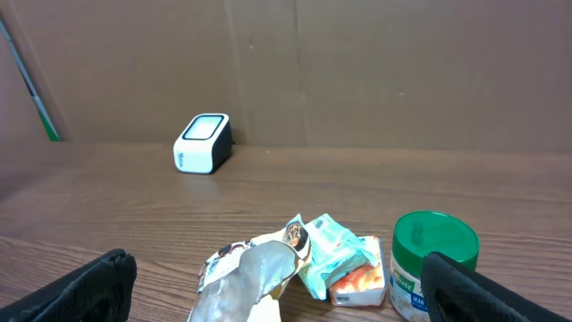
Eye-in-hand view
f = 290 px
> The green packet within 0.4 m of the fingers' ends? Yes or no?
yes
